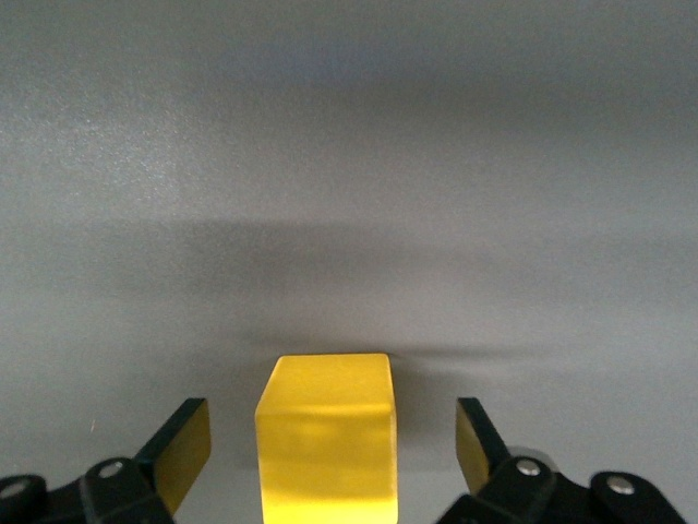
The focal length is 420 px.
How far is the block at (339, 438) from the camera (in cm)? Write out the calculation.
Actual size ≈ 4.7 cm
Endpoints: (256, 438), (396, 438)
Size in the image = 396 − 256 = 140 px
Distance = focal length × actual size / size in the image = 420 × 4.7 / 140 = 14.1 cm
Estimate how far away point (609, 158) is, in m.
0.18
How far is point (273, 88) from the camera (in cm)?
17.1
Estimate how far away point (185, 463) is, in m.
0.13
